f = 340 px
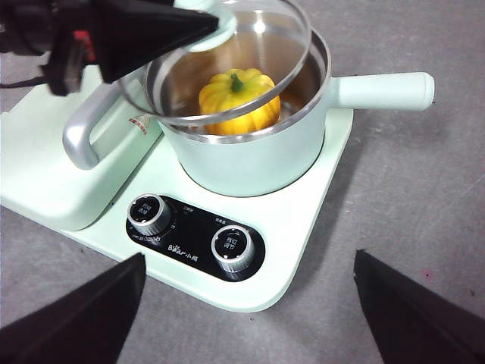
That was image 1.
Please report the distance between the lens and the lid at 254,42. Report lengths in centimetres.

32.5 cm.

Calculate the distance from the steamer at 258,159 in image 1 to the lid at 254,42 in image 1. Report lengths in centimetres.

12.8 cm.

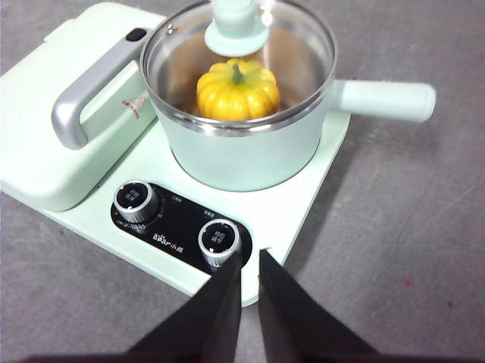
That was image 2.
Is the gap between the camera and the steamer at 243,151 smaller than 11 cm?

No.

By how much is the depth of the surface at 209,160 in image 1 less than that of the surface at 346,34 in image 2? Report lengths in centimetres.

23.5 cm.

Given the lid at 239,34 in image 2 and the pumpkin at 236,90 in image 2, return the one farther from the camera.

The pumpkin.

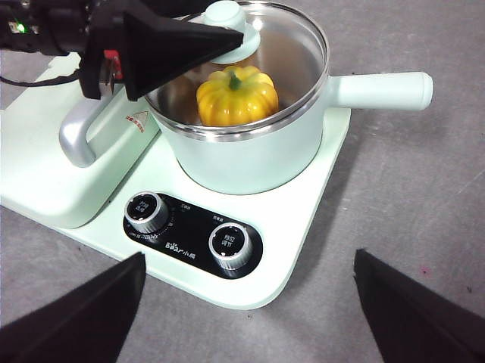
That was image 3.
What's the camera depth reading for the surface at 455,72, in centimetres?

43.4 cm.

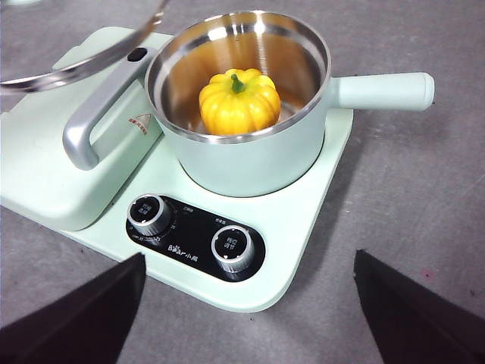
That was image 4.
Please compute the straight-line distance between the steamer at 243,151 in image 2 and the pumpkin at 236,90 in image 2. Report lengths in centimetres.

7.8 cm.

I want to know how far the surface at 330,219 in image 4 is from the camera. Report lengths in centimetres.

35.2 cm.

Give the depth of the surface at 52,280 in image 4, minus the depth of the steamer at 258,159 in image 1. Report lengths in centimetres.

8.9 cm.

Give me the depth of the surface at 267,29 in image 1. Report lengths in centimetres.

31.1 cm.

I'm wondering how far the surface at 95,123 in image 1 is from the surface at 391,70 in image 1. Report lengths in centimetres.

37.0 cm.

